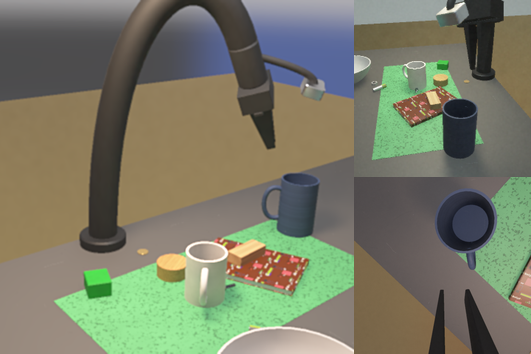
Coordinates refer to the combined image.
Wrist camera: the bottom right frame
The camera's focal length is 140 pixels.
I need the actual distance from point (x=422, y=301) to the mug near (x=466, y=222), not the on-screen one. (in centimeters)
22.0 cm.
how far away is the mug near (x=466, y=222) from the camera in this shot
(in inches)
10.6 in.
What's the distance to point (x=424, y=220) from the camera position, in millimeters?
293 mm.
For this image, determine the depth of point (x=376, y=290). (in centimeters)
134.0 cm.
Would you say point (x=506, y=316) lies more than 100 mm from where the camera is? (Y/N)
Y.
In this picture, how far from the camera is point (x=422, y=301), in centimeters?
35.2 cm.
